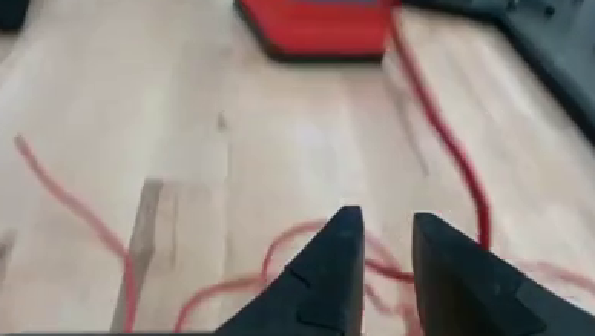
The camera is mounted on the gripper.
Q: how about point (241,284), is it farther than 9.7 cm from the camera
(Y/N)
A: Y
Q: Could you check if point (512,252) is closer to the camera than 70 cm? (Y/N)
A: Y
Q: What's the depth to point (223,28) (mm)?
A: 422
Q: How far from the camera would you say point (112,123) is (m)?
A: 0.302
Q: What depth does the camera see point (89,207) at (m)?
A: 0.252
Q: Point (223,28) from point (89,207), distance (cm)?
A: 22.2
